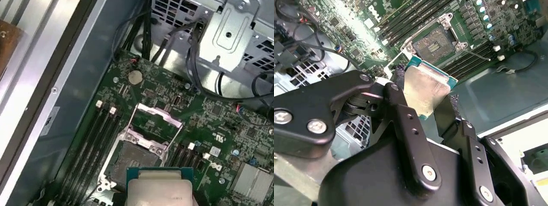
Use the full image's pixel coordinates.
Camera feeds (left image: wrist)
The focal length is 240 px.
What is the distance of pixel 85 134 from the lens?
326 mm

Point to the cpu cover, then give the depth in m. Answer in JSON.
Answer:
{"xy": [160, 112], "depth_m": 0.278}

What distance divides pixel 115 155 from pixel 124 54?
0.141 metres

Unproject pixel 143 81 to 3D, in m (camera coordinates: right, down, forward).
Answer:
(0.009, -0.029, 0.333)

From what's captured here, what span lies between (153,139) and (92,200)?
119mm

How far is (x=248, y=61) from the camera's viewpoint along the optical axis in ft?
1.093

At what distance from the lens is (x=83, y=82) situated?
0.867 ft

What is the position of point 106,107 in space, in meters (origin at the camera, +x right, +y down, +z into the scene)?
(-0.040, 0.006, 0.314)

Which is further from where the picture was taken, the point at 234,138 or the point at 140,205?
the point at 234,138

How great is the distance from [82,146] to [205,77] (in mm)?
202

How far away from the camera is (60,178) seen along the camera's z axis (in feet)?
1.069

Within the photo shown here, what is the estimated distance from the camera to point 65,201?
0.319 m

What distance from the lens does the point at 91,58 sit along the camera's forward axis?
25.4 cm

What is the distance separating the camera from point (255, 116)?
0.326 m

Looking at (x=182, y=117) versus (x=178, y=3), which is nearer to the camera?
(x=178, y=3)

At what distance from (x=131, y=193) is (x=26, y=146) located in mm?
89

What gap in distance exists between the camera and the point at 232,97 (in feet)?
1.121

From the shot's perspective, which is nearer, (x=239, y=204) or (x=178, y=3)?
(x=178, y=3)
